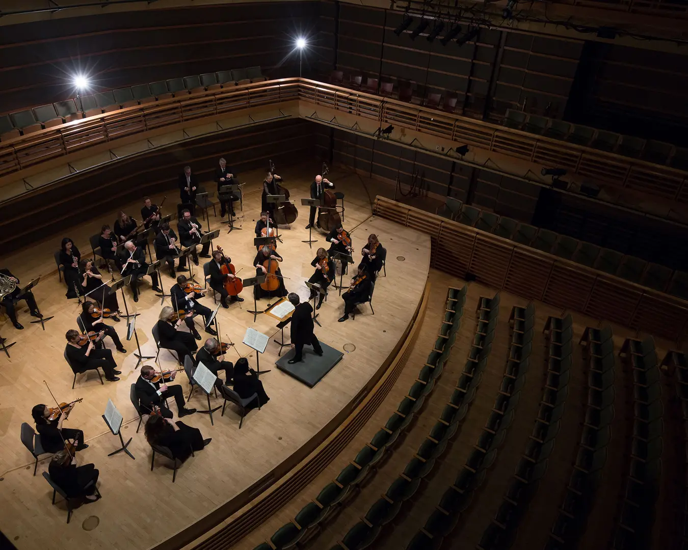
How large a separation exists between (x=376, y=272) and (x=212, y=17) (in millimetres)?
8336

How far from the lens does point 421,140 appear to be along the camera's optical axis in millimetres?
13211

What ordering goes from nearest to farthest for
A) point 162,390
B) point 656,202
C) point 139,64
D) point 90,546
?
point 90,546 < point 162,390 < point 656,202 < point 139,64

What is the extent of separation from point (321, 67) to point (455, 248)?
24.2 feet

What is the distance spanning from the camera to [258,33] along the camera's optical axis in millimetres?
14789

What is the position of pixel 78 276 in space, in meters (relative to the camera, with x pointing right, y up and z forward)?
(-5.19, -0.02, 10.20)

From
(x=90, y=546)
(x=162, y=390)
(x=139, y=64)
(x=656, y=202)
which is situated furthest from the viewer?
(x=139, y=64)

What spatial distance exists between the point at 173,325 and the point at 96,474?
259 cm

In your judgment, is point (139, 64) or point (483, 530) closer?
point (483, 530)

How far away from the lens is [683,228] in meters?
11.7

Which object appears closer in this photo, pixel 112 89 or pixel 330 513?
pixel 330 513

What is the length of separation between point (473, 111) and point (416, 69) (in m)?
2.10

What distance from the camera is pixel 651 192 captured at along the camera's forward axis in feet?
34.7

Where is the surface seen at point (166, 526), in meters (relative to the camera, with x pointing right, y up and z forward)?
(-2.27, -3.21, 6.67)

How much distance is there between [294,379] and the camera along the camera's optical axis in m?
8.94

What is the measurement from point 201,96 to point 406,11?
17.6 ft

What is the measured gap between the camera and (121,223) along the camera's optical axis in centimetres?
1105

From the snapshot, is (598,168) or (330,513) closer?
(330,513)

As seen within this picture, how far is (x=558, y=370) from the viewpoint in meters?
9.88

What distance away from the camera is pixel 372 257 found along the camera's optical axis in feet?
34.6

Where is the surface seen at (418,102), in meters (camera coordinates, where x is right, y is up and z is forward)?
(2.05, 4.79, 14.48)

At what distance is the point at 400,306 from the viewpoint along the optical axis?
10.8 metres

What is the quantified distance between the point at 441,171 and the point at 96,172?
29.9 ft
